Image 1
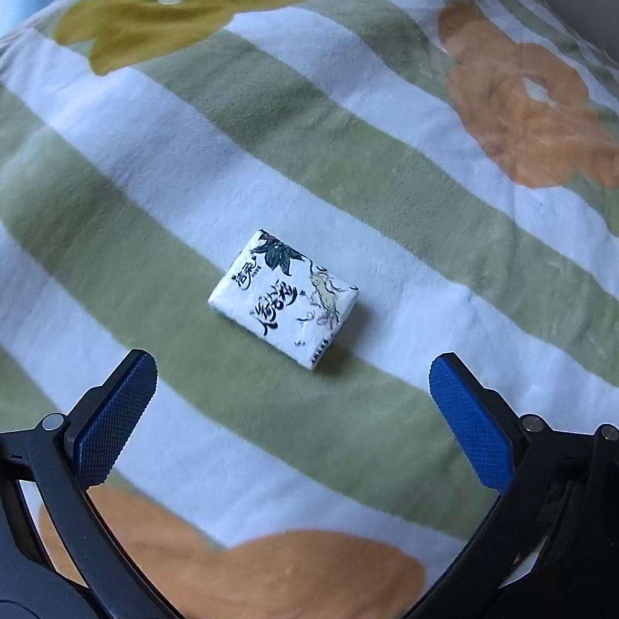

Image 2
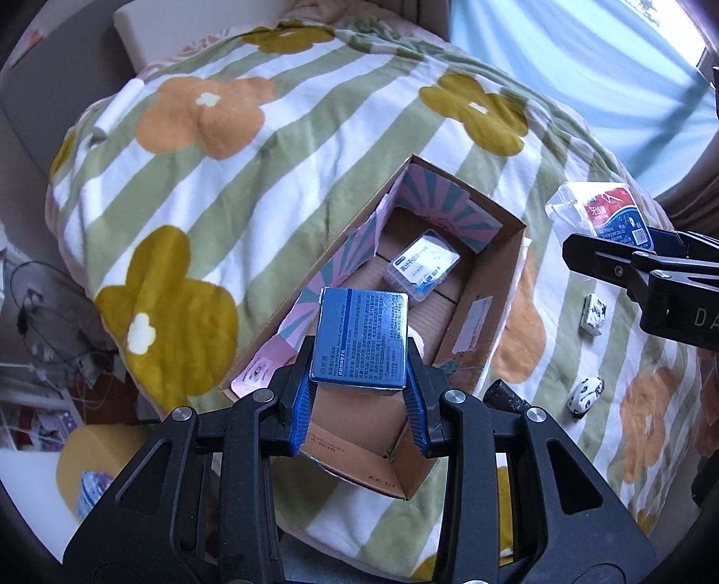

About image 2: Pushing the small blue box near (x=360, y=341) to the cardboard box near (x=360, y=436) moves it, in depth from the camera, farther
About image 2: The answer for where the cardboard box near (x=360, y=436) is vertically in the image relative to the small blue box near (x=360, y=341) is down.
